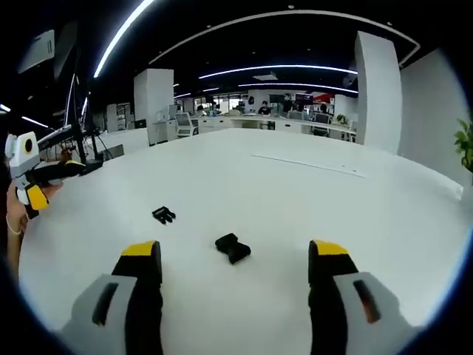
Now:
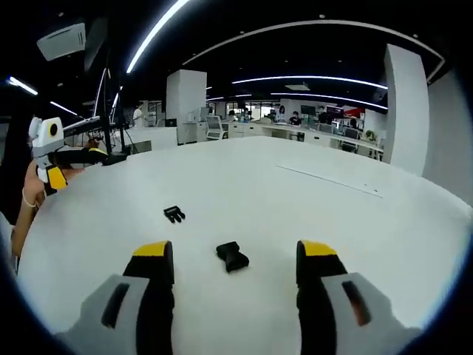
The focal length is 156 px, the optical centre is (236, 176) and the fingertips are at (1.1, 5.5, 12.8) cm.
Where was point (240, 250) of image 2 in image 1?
[238, 241]
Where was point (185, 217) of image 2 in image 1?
[175, 217]
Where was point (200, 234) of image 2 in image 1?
[195, 231]
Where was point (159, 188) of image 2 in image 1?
[141, 191]
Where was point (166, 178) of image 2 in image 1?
[147, 180]
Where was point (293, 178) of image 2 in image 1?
[275, 166]
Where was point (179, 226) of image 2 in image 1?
[171, 226]
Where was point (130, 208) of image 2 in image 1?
[116, 216]
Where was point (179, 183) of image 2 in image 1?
[162, 183]
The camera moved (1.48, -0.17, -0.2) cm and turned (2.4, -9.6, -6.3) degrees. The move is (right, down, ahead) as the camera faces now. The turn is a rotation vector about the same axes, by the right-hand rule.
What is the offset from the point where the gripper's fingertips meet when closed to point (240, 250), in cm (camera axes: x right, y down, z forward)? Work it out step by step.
Match in image 1: (238, 241)
Lens distortion: small
Corrected for the turn = (238, 241) rotated by (-2.4, 9.6, 6.3) degrees = (257, 251)
Parallax in x = 257 − 240 = 17 px
Pixels from centre = 257 − 236 = 21 px
Depth = (focal length × move right − pixels from centre × move ahead) / parallax = (156 × 1.48 − 21 × (-0.2)) / 17 = (230.88 − (-4.2)) / 17 = 235.08 / 17 = 13.8 cm
Right of the camera ≈ 0.4 cm
Down from the camera ≈ 7.2 cm
Offset = (right, down, depth) − fingertips = (0.4, 7.2, 13.8) − (1.1, 5.5, 12.8) = (-0.7, 1.7, 1.0) cm
Between the fingers? maybe
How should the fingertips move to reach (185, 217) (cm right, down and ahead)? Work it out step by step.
Match in image 1: (175, 217)
Lens distortion: too large to triangulate
Depth ≈ 18.1 cm
Right of the camera ≈ -6.3 cm
Down from the camera ≈ 5.1 cm
Offset = (right, down, depth) − fingertips = (-6.3, 5.1, 18.1) − (1.1, 5.5, 12.8) = (-7.4, -0.4, 5.3) cm
Between the fingers? no
